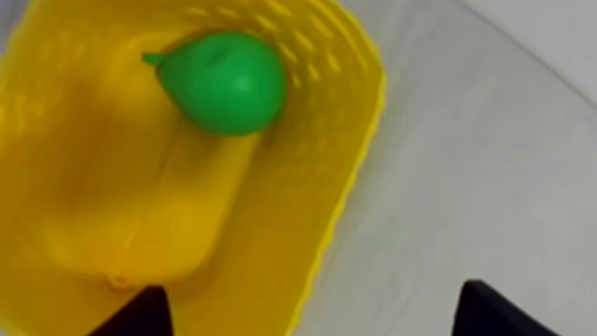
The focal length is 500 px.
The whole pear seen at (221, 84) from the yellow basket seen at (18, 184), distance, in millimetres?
130 mm.

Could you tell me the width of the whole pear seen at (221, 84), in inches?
2.7 in.

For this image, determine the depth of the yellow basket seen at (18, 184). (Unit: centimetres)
25.0 cm.

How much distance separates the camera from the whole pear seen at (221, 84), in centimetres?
26.7 cm.

